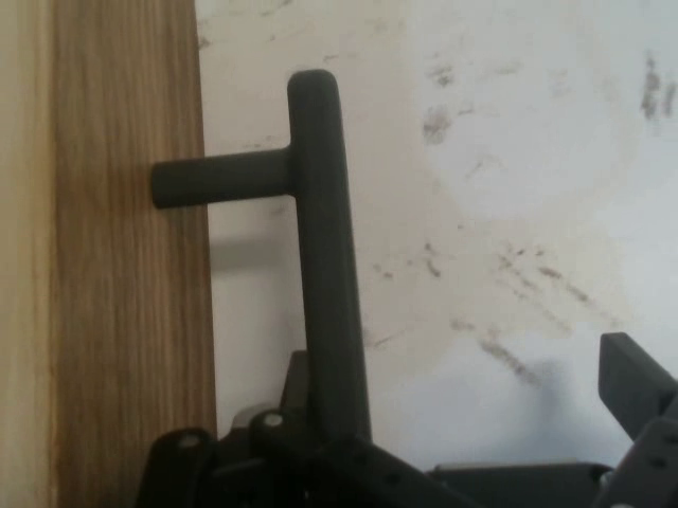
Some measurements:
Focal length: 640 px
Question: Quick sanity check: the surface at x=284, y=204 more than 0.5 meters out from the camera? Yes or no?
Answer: no

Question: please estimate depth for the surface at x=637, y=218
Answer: It's about 0.231 meters away.

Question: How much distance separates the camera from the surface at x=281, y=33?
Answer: Roughly 0.262 meters from the viewpoint.

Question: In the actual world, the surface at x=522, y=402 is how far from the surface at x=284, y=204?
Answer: Looks like 0.113 meters.

